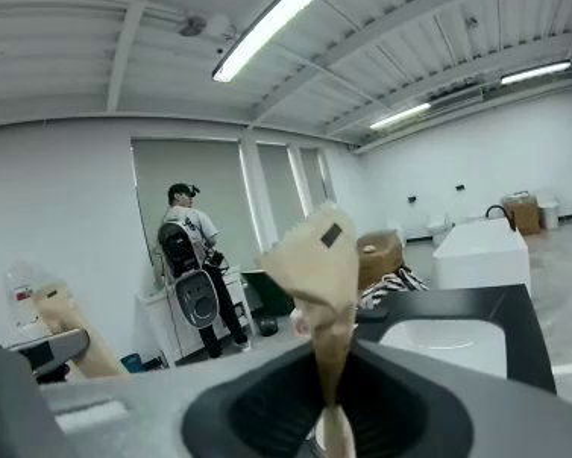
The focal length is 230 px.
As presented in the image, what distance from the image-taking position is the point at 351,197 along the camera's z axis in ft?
16.638

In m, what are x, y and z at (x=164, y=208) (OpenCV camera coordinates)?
(-1.507, -0.246, 2.783)

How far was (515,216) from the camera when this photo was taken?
2.729m

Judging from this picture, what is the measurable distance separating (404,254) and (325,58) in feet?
12.019

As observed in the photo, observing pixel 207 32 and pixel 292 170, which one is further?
pixel 292 170

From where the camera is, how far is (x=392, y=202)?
15.873ft

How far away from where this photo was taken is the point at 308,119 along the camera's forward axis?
408.6 cm

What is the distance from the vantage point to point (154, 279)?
2457mm

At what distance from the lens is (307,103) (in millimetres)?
3473

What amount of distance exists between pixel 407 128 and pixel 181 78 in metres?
4.142

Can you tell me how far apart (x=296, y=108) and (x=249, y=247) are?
240.4 centimetres

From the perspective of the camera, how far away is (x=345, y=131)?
15.179 ft

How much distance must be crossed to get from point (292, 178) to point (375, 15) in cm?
295.8

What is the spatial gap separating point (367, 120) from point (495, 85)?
269.0 centimetres

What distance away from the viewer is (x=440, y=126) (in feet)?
12.229

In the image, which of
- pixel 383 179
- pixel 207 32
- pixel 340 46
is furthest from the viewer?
pixel 383 179

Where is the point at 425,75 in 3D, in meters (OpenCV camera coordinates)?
(2.106, -2.497, 2.787)

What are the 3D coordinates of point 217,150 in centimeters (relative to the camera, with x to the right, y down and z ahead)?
(-105.1, -116.3, 340.1)

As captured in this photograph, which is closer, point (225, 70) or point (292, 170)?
point (225, 70)

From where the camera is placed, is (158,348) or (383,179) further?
(383,179)

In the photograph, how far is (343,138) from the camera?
472.2cm

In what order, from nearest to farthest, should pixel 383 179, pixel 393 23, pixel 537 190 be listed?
pixel 393 23 < pixel 537 190 < pixel 383 179

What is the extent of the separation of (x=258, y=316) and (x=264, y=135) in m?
2.898
